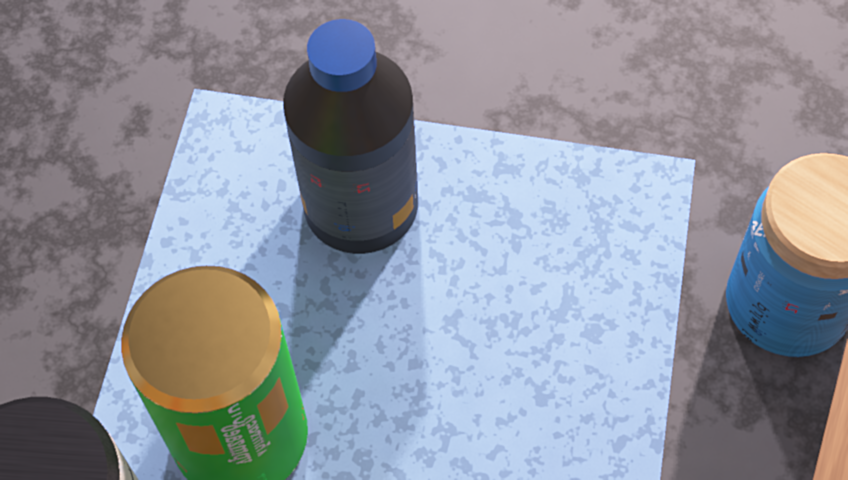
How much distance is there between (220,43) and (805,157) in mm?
336

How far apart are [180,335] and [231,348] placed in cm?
2.2

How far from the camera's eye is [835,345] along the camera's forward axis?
69.8 cm

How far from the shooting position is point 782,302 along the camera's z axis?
646 mm

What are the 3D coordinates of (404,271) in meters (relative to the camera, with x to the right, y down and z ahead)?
(-0.010, 0.016, 0.722)

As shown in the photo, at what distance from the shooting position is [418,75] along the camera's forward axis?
0.78 meters

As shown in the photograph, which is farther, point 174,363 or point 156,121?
point 156,121

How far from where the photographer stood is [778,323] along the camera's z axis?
0.66 metres

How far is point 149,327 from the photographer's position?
0.58m

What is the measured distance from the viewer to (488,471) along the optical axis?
67.1 cm

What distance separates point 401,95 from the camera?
64.7 centimetres

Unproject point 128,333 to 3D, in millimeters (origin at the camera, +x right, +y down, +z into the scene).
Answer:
(-121, 38, 575)

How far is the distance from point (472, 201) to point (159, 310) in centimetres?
21.5

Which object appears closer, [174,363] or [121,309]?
[174,363]

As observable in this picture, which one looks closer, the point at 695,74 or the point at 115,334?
the point at 115,334

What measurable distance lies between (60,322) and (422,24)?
259mm

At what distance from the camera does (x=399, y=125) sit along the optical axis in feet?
2.12

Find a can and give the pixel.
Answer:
[216,375]
